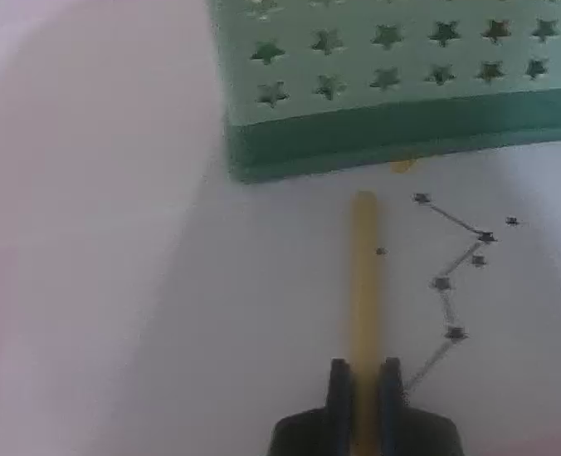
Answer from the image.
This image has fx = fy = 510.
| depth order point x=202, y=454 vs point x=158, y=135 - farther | Point x=158, y=135. |
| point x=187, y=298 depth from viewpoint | 15.1cm. |
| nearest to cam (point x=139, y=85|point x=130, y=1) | Point x=139, y=85. |
